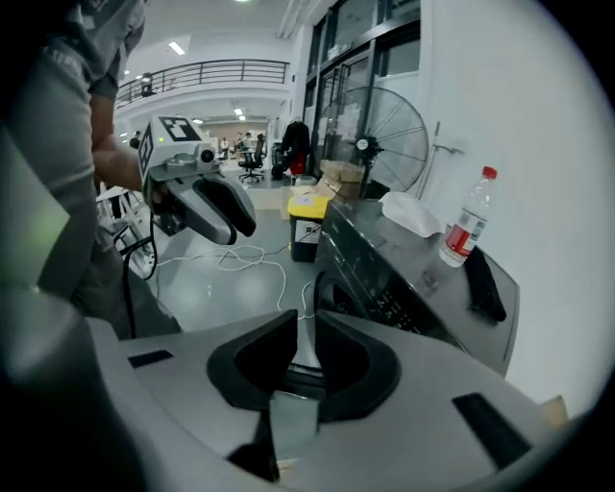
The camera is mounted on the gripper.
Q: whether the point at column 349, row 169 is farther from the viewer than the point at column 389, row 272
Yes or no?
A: yes
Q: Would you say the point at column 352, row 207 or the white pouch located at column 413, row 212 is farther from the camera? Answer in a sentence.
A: When the point at column 352, row 207 and the white pouch located at column 413, row 212 are compared by camera distance, the farther is the point at column 352, row 207.
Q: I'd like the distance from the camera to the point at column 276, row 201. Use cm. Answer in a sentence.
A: The point at column 276, row 201 sits 252 cm from the camera.
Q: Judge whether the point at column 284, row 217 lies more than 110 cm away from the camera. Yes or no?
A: yes
